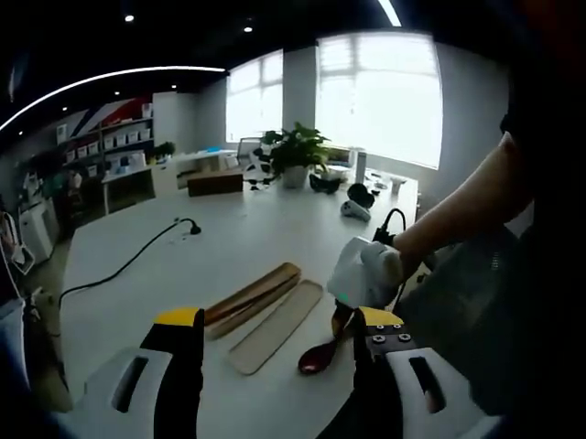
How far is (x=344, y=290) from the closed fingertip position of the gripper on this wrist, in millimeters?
89

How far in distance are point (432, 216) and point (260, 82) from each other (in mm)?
4047

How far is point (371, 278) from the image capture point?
16.4cm

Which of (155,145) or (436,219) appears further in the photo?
(155,145)

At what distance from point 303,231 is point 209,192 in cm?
60.6

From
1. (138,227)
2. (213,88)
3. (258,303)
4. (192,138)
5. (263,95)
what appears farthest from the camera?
(192,138)

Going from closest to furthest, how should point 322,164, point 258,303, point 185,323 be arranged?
point 185,323 < point 258,303 < point 322,164

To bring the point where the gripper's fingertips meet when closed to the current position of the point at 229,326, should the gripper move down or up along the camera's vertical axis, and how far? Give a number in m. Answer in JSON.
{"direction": "down", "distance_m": 0.133}

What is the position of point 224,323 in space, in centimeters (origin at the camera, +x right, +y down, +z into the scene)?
(-10.8, 18.1, 29.6)

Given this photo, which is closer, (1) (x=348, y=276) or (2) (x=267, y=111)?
(1) (x=348, y=276)

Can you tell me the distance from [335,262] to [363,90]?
2.571m

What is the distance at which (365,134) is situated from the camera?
2240 mm

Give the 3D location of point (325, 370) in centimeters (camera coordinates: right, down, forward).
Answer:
(5.9, 22.7, 22.3)

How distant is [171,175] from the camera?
2640mm

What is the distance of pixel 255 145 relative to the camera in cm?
305.2

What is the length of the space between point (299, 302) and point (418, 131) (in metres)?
2.442

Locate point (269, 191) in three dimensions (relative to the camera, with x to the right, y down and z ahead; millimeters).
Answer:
(-87, -154, 1008)

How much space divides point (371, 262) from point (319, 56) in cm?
329.0

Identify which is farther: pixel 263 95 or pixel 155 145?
pixel 155 145

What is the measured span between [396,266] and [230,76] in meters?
5.152

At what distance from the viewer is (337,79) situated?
7.094ft

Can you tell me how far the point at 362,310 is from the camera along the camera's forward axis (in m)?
0.099

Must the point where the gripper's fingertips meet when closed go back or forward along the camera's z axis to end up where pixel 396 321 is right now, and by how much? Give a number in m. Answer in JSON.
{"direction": "back", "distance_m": 0.043}

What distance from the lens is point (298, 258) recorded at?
0.495 metres

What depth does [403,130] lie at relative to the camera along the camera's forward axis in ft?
6.173

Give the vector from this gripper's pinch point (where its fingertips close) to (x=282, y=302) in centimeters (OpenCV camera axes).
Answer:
(-0.5, 11.0, 23.5)

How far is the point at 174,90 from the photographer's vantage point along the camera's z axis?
4.151 m
